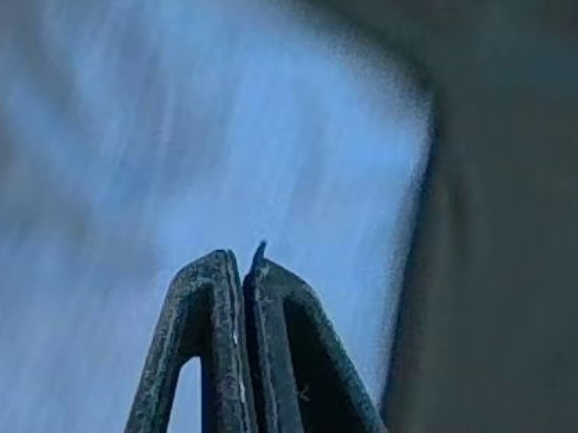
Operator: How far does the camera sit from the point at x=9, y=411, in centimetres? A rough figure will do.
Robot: Approx. 32 cm
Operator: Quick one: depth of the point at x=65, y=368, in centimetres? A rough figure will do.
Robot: Approx. 32 cm
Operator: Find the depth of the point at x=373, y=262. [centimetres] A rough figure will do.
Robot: Approx. 35 cm
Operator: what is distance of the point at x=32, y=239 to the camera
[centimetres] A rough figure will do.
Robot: Approx. 32 cm
